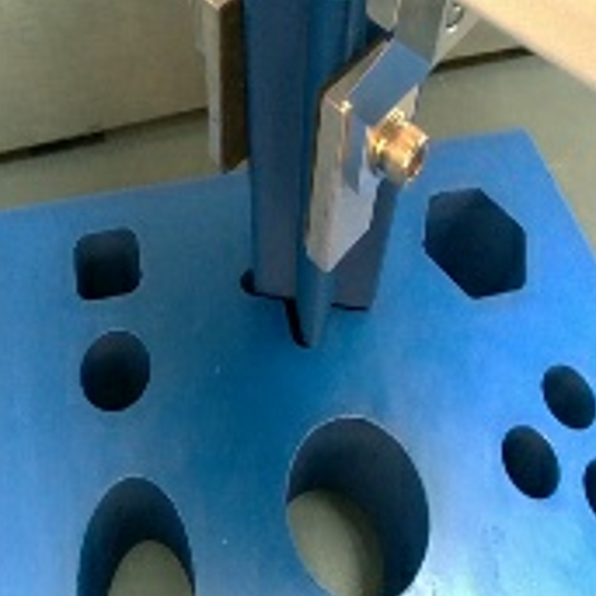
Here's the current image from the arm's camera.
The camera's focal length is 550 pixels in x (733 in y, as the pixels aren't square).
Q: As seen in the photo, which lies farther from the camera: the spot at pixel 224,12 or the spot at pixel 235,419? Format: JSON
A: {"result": "spot at pixel 235,419"}
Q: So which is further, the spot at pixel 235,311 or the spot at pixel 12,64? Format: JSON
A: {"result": "spot at pixel 12,64"}
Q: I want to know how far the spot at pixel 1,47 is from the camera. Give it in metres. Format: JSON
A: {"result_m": 0.253}
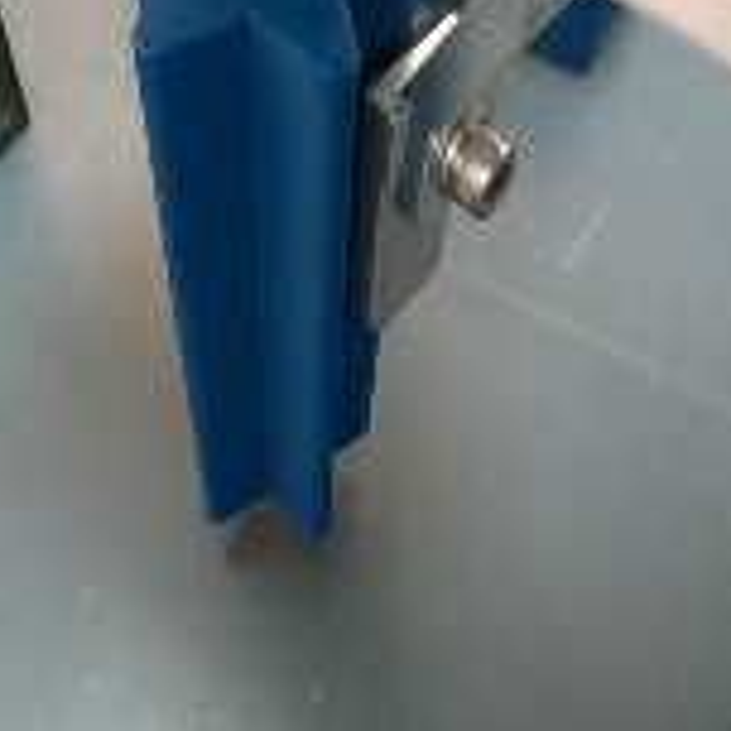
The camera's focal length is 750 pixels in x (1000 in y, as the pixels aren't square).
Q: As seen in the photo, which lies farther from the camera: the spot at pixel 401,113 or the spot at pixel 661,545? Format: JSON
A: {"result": "spot at pixel 661,545"}
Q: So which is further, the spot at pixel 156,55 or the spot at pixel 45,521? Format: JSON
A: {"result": "spot at pixel 45,521"}
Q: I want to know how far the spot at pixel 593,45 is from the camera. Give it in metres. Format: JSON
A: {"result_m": 0.270}
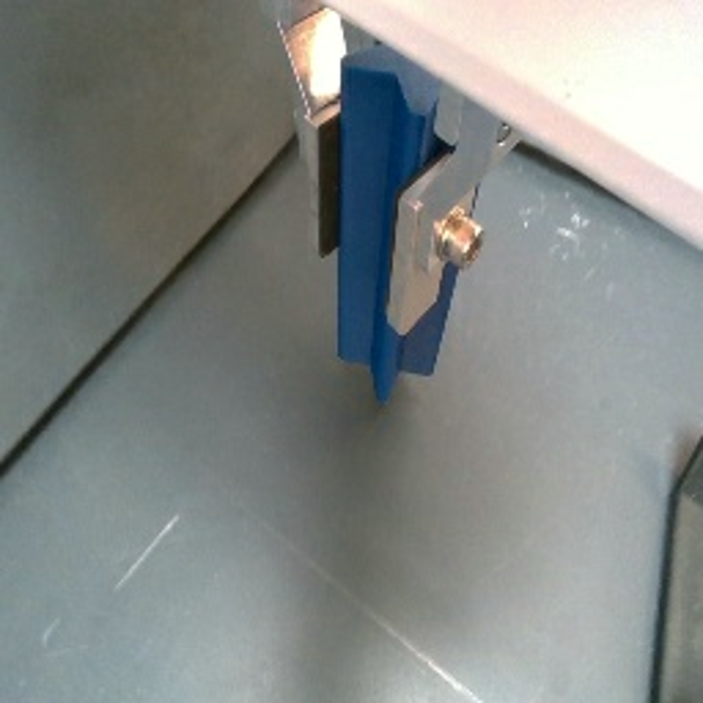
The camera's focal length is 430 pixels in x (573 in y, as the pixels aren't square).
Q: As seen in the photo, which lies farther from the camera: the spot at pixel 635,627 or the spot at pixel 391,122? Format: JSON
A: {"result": "spot at pixel 635,627"}
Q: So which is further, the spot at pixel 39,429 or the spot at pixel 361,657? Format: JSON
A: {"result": "spot at pixel 39,429"}
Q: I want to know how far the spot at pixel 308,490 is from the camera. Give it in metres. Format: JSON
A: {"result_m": 0.185}
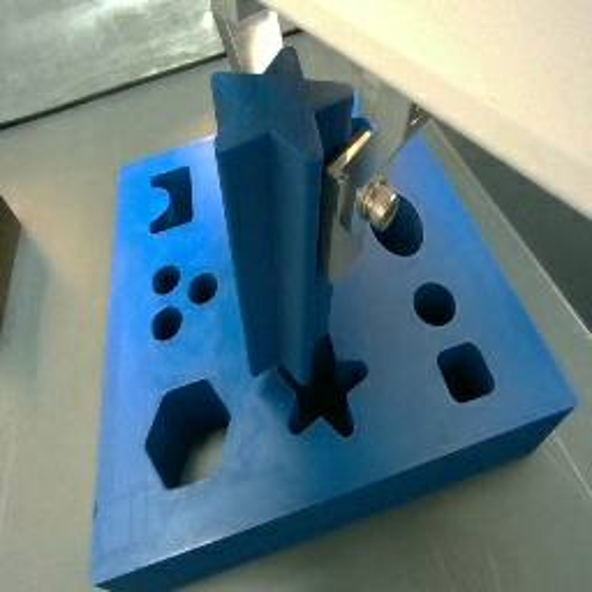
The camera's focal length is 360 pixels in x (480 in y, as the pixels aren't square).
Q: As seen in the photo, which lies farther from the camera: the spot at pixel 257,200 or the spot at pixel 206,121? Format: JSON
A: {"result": "spot at pixel 206,121"}
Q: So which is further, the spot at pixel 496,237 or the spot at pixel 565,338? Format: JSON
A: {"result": "spot at pixel 496,237"}
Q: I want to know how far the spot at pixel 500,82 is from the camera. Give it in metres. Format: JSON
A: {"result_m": 0.060}
